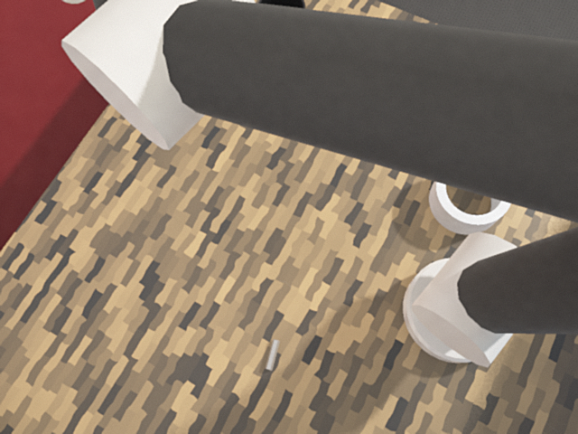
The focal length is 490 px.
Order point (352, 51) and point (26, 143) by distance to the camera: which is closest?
Point (352, 51), it seems.
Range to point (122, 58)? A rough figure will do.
I'd say 31 centimetres.
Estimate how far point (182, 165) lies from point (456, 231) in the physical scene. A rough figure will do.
approx 42 centimetres
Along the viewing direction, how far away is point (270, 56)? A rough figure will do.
It's about 27 centimetres away.
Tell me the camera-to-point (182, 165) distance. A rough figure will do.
76 centimetres.
